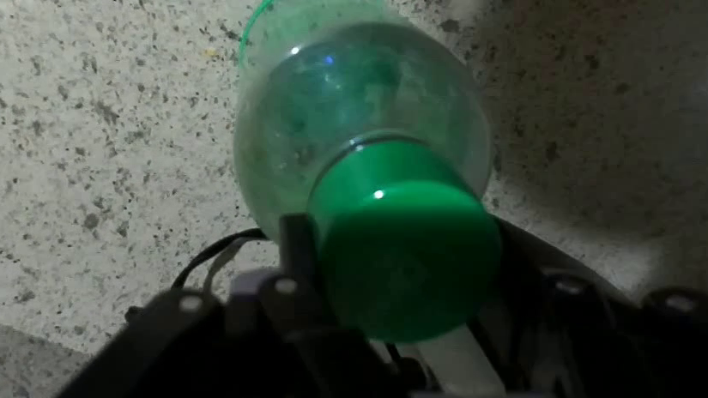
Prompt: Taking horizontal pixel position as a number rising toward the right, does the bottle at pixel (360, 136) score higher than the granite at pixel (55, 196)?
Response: yes

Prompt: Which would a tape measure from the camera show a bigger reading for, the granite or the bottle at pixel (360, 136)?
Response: the granite

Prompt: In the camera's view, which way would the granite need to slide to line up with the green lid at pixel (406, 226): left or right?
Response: right

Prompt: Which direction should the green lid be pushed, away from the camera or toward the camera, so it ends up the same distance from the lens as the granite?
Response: away from the camera

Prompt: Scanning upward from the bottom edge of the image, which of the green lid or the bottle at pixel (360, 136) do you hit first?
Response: the green lid

